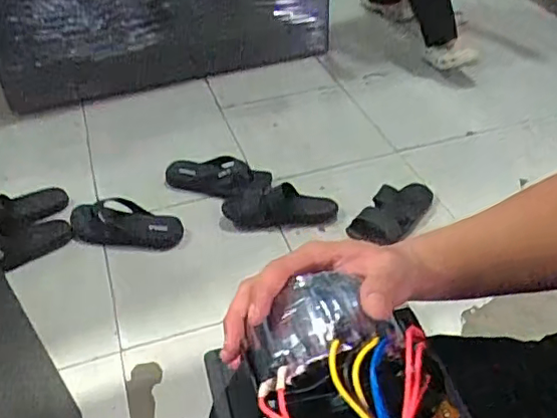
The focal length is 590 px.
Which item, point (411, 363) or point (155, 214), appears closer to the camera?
point (411, 363)

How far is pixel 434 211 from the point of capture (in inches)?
56.22

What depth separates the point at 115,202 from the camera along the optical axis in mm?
1401

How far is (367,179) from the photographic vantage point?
1.476 m

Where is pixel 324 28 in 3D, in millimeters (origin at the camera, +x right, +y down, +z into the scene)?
(157, -614, 2009)

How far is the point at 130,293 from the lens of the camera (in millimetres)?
1268

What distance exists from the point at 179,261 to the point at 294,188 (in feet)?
1.120

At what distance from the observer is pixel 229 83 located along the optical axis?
1.911 m

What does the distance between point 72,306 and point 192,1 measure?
975 mm

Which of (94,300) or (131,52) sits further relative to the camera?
(131,52)

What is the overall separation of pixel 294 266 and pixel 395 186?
3.498ft

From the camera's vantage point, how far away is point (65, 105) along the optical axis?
1.795m

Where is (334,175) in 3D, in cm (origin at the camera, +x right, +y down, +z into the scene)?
(14.4, -8.6, 150.8)

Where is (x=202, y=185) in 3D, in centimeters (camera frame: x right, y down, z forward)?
(-19.2, -5.9, 148.4)

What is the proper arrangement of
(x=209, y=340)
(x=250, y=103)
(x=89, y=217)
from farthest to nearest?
(x=250, y=103)
(x=89, y=217)
(x=209, y=340)

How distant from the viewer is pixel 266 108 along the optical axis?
174.8cm

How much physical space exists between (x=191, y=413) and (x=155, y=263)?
1.236 ft

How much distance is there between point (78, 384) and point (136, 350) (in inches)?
4.86

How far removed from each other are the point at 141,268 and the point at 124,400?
33.2cm

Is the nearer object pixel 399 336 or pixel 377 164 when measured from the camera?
pixel 399 336

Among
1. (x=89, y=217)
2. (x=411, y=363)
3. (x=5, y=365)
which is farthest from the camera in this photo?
(x=89, y=217)

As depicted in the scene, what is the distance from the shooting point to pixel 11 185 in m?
1.914

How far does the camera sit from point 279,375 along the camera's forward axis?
0.366 metres
